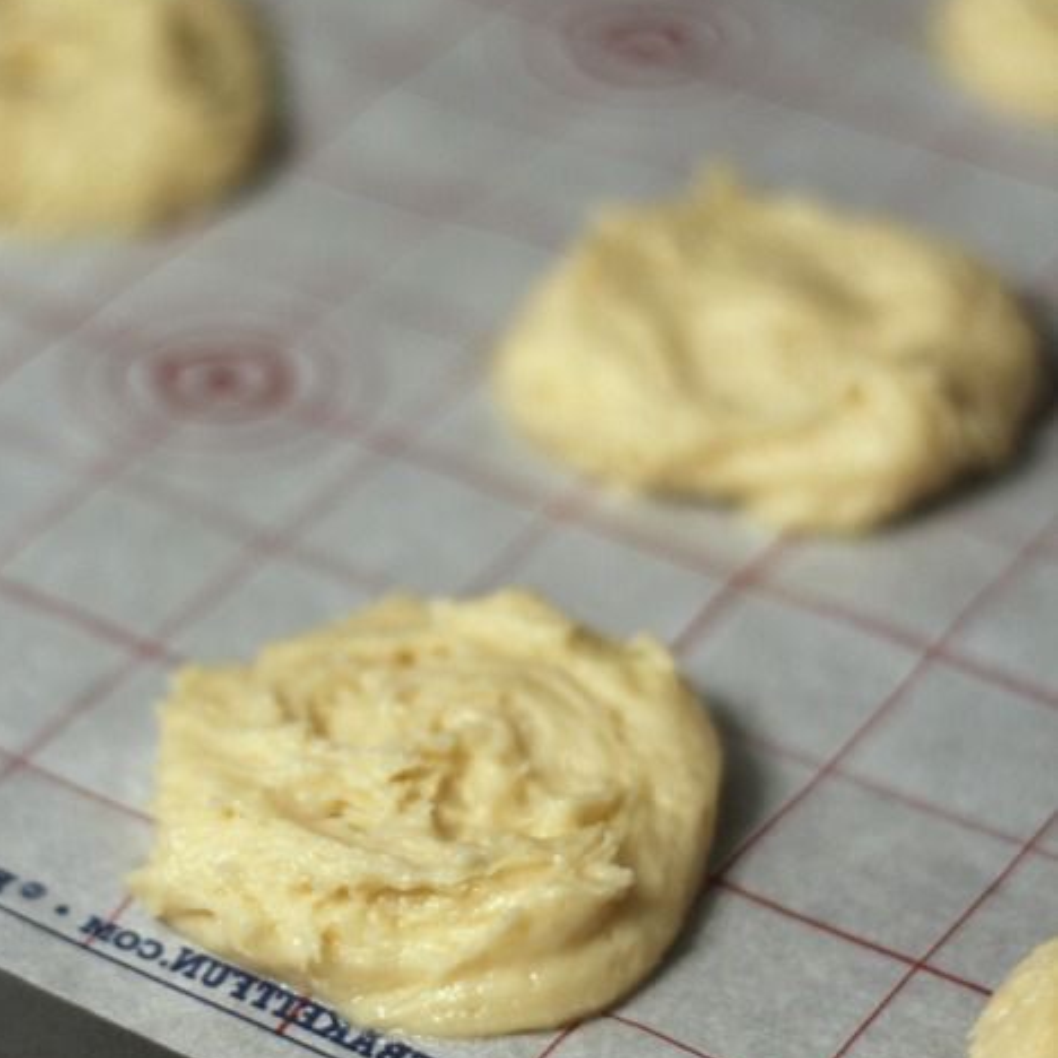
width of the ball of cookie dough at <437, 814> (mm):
58
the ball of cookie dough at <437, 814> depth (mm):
402
